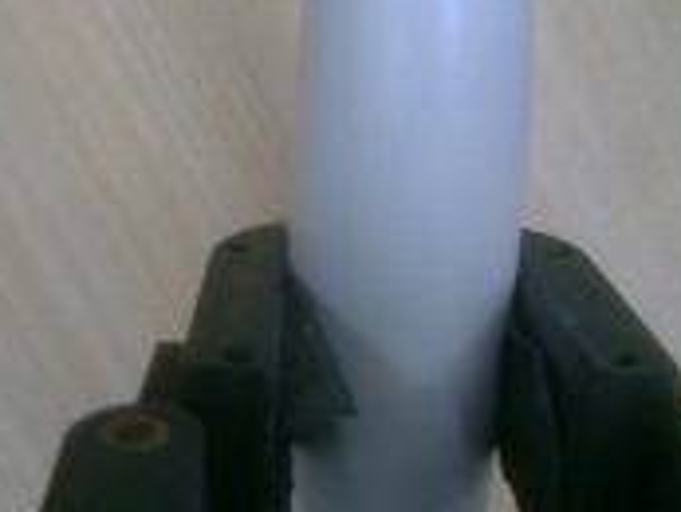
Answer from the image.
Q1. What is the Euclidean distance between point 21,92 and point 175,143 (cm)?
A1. Approximately 2.8 cm.

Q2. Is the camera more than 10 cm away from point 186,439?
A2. nope

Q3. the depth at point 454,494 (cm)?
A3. Somewhere near 9.1 cm.

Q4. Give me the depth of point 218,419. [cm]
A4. I'd say 7.1 cm.

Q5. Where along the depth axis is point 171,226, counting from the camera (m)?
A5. About 0.147 m.

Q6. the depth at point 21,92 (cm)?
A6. 14.4 cm.

